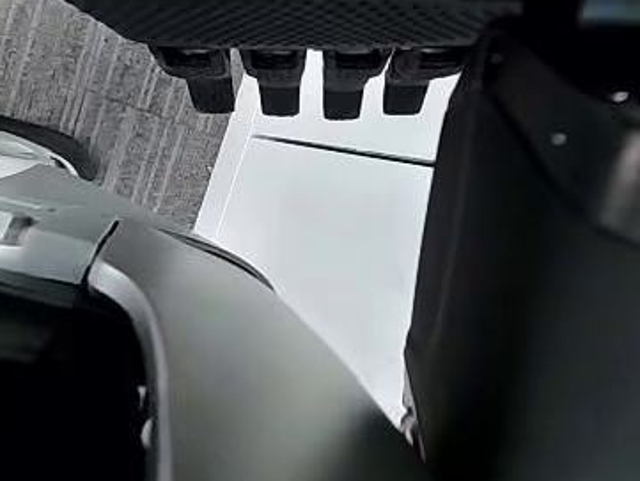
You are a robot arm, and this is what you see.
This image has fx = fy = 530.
For the spot at (x=6, y=59) and the spot at (x=346, y=384), which is farther from the camera? Answer in a sentence. For the spot at (x=6, y=59) versus the spot at (x=346, y=384), the deeper object is the spot at (x=6, y=59).
For the spot at (x=252, y=9) and the spot at (x=593, y=107), which is farther from the camera? Answer in a sentence. For the spot at (x=252, y=9) versus the spot at (x=593, y=107), the deeper object is the spot at (x=252, y=9).
What's the depth to the spot at (x=213, y=4)? A rough figure will do. Answer in a sentence. Measured from the camera, the spot at (x=213, y=4) is 6 cm away.
If I'm looking through this camera, how far away is the spot at (x=343, y=20)? A rough figure will do. Answer in a sentence. The distance from the camera to the spot at (x=343, y=20) is 7 cm.
How far back from the lens is the spot at (x=328, y=457)? A rough figure will do. Answer in a sentence. The depth of the spot at (x=328, y=457) is 6 cm.
